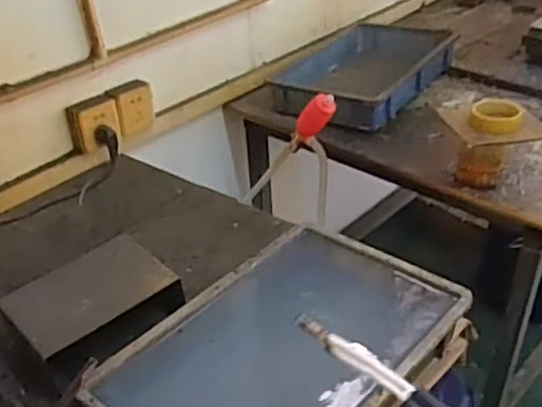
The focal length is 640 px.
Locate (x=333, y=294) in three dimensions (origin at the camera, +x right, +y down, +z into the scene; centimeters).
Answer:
(8.4, 12.4, 85.3)

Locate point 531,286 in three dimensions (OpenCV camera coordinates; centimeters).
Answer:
(51.3, 16.5, 124.0)

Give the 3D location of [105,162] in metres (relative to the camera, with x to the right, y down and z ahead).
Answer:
(-0.335, -0.080, 1.322)

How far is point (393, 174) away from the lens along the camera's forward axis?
4.404 ft

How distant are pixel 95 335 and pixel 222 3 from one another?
3.000ft

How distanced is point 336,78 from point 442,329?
1030 mm

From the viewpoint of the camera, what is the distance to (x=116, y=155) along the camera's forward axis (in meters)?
1.32

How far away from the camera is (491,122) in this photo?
116.8 centimetres

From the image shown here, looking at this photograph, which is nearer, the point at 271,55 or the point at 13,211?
the point at 13,211

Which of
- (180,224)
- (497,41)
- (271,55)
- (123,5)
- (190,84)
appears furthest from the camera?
(497,41)

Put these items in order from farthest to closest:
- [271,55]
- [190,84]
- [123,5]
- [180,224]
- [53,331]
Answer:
[271,55], [190,84], [123,5], [180,224], [53,331]

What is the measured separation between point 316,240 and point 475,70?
961 mm

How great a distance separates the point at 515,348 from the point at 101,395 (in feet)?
2.98

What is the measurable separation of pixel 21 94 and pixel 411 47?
41.44 inches

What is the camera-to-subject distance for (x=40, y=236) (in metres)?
1.16

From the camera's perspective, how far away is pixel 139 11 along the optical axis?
1.32 metres

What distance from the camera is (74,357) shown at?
0.80m

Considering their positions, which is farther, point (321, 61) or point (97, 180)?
point (321, 61)

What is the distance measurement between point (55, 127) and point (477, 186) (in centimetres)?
83.1

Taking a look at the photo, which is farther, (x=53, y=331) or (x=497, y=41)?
(x=497, y=41)

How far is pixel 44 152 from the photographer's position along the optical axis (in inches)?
50.39

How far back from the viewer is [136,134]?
1.38 meters

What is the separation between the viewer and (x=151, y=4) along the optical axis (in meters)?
1.34
